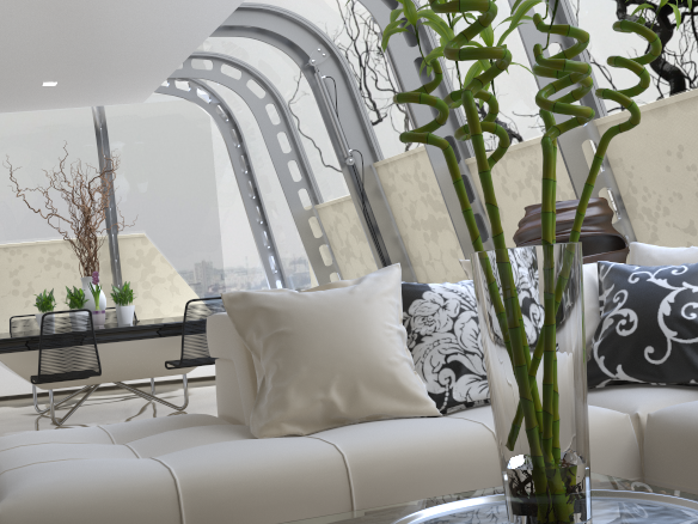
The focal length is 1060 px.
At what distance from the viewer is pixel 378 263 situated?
9.06 metres

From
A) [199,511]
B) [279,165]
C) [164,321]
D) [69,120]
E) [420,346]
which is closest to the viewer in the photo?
[199,511]

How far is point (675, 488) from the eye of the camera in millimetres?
2999

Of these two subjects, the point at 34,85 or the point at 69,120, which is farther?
the point at 69,120

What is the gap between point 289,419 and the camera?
3.17 metres

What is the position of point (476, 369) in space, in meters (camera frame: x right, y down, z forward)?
(0.40, 0.34, 3.34)

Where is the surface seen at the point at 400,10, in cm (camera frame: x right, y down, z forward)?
(10, -50, 211)

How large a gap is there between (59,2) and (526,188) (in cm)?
328

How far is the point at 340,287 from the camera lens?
3489mm

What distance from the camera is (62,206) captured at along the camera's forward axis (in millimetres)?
11750

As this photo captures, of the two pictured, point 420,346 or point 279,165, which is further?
point 279,165

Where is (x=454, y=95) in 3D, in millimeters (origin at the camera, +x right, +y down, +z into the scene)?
(202, -320, 2053)

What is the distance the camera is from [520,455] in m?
1.88

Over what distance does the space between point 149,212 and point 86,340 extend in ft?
14.7

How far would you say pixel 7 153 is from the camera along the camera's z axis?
11.5 m

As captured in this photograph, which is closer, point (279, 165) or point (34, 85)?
point (34, 85)

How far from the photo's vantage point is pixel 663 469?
3.05 metres

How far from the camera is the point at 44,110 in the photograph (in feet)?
37.0

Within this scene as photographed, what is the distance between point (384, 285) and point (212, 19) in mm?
4688

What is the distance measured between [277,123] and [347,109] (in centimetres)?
194

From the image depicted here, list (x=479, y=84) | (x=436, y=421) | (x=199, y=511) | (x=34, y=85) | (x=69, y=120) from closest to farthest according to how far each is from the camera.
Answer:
1. (x=479, y=84)
2. (x=199, y=511)
3. (x=436, y=421)
4. (x=34, y=85)
5. (x=69, y=120)

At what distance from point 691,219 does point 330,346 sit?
10.6 ft

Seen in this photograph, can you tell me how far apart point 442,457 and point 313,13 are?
6.24m
